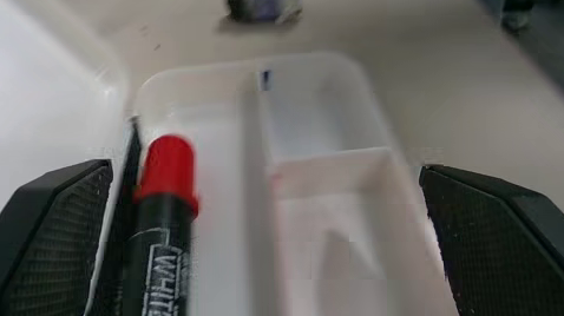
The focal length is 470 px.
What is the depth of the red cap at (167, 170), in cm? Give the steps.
Real span ≈ 1.9 cm
Edge pixels: (144, 165), (195, 178)
Apparent span = sqrt((195 - 144)^2 + (178 - 165)^2) = 53 px
Distance = focal length * real span / apparent span = 470 * 1.9 / 53 = 16.8 cm
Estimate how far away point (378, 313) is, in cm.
13.4
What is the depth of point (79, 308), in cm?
8.1
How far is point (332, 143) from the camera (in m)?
0.185
